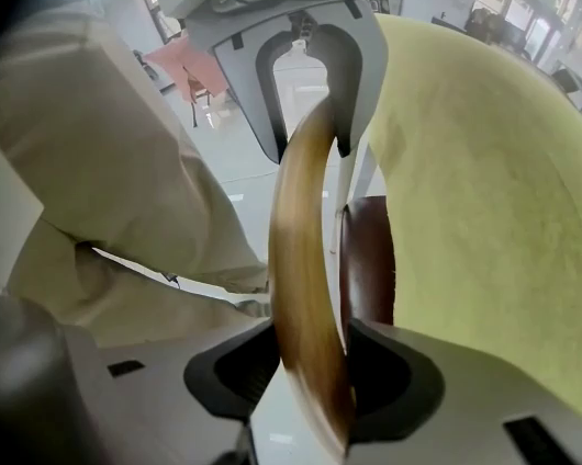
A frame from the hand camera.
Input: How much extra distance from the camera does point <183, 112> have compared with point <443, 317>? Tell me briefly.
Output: Something like 177.5 centimetres.
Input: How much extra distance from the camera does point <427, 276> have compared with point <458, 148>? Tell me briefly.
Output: Something like 4.9 centimetres.
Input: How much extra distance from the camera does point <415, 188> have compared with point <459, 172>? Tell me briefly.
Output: Something like 6.2 centimetres.
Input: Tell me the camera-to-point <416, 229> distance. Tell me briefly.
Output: That's 14.5 centimetres.
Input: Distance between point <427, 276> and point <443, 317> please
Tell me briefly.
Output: Somewhere around 4.2 centimetres.
